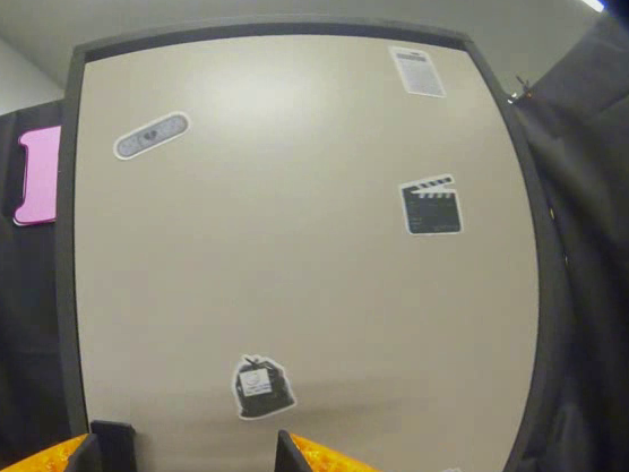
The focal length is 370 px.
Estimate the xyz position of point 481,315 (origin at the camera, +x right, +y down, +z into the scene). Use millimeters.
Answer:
(130, 58, 248)

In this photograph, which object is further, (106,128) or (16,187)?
(16,187)

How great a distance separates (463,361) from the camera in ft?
0.794

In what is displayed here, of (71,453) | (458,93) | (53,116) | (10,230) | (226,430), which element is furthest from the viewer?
(53,116)

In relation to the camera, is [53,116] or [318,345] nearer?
[318,345]

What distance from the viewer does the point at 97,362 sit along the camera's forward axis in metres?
0.207

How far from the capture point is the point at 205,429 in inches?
8.35

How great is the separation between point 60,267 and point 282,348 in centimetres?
17.4

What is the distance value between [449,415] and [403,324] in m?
0.095

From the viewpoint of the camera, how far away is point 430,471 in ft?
0.753

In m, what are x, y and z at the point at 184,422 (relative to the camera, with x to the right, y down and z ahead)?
(-0.083, 0.149, 0.210)

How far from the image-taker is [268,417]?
220 millimetres

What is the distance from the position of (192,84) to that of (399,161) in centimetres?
16.8

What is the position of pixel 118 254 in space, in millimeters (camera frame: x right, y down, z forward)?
(-134, 12, 223)

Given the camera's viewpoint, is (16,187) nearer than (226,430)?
No

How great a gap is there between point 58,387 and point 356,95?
1.020m

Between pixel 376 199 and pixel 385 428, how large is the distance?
182 millimetres

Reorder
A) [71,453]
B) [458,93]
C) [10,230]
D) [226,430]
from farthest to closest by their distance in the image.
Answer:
[10,230] → [458,93] → [226,430] → [71,453]

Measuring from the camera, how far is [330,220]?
24.6cm

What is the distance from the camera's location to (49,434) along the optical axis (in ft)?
2.149

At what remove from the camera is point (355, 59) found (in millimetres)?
276

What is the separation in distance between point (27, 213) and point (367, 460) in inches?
37.08

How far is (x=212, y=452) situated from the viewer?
21.0 cm
